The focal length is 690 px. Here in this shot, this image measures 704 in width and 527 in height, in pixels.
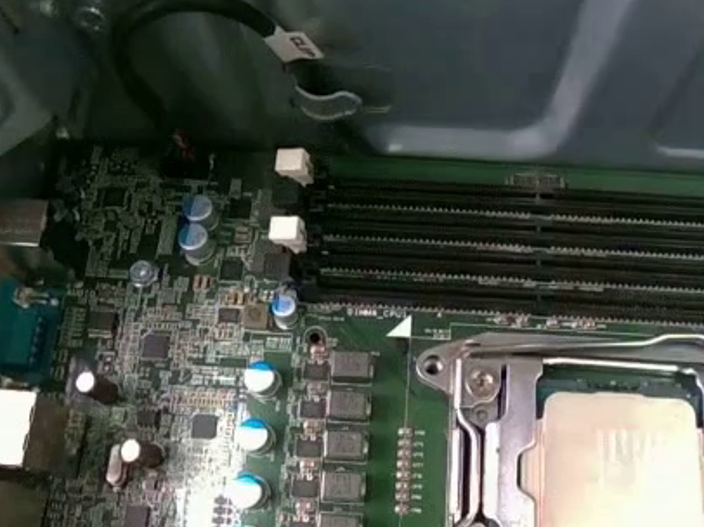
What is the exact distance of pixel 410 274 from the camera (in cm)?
19.0

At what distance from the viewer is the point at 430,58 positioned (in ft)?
0.570

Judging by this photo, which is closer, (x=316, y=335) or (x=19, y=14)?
(x=19, y=14)

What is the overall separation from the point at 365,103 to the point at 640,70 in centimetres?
7.1

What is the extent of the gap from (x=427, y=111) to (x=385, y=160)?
19mm

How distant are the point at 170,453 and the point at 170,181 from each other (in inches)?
3.10

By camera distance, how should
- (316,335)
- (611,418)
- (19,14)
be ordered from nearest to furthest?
(19,14) < (611,418) < (316,335)

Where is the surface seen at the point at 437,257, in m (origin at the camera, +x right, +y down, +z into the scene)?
(0.024, -0.001, 0.189)

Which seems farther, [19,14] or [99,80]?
[99,80]

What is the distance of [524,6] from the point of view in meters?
0.154

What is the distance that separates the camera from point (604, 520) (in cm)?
15.5

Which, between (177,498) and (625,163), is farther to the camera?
(625,163)

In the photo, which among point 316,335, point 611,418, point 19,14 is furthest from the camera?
point 316,335

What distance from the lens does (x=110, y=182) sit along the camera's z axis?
20.7 cm

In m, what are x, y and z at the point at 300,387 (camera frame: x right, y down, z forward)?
(-0.013, 0.033, 0.180)

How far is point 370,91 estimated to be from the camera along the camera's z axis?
18.8 centimetres

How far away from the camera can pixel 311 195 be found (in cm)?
18.7

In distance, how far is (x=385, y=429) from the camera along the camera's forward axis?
0.174m

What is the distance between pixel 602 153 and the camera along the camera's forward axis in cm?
19.6

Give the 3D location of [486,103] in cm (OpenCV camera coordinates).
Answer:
(3.6, -4.3, 18.8)

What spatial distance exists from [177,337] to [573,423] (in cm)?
10.6

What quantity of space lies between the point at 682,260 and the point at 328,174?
10.2 cm
